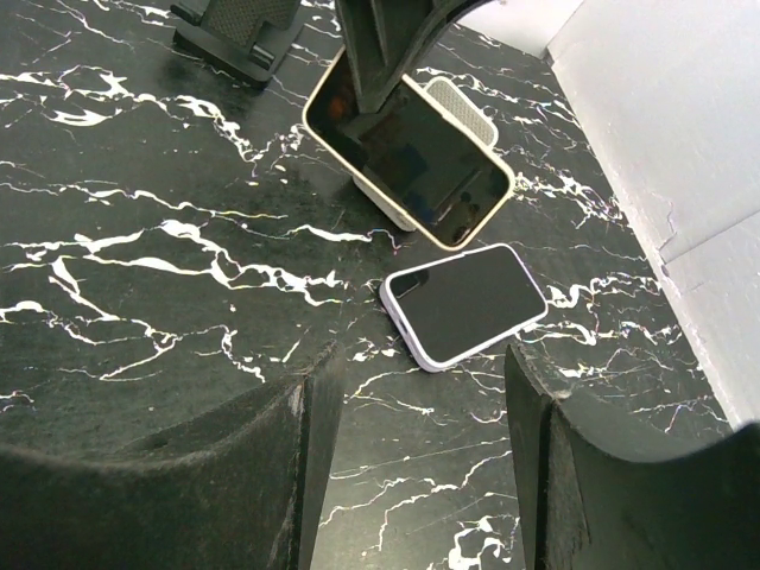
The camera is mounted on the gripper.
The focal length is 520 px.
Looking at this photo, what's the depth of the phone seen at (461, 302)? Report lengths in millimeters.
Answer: 390mm.
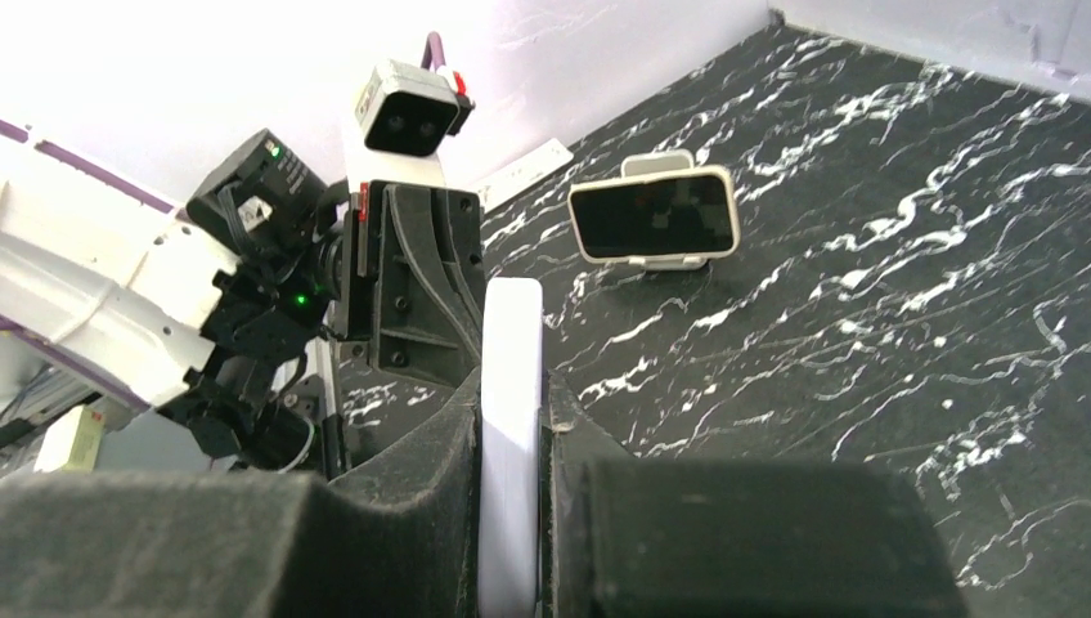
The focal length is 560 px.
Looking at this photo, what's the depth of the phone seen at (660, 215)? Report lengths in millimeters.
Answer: 480mm.
